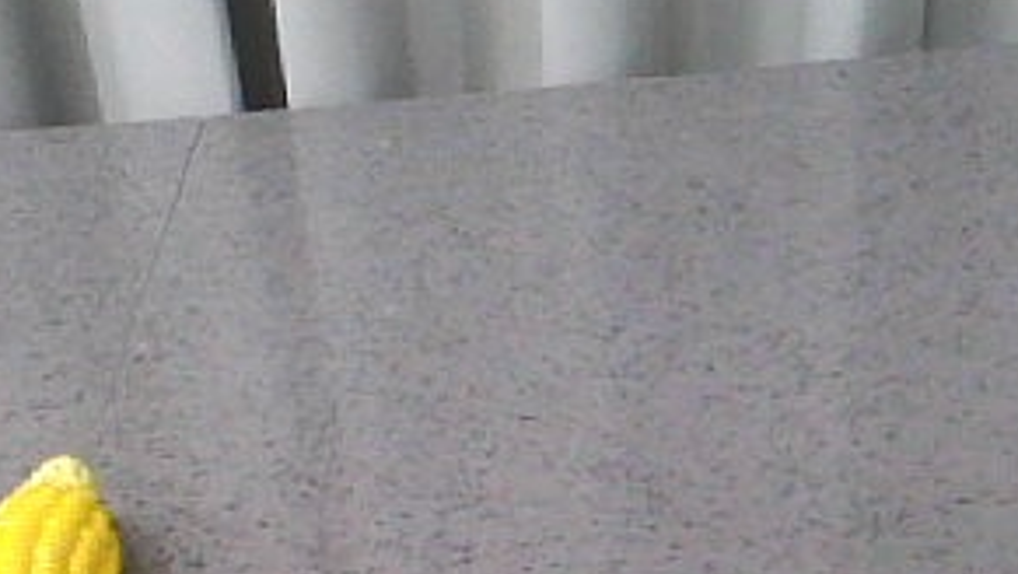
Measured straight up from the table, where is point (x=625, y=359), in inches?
Its height is 0.0 in.

